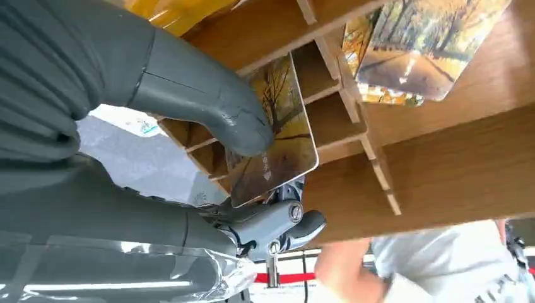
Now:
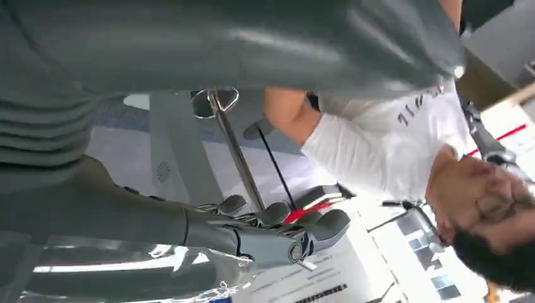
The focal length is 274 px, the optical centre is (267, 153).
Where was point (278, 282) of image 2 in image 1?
out of view
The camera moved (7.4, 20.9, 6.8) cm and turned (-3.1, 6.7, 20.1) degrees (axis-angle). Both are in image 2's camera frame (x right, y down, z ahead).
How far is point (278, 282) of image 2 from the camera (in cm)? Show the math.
In image 1: out of view, so can't triangulate
Estimated depth ≈ 505.8 cm
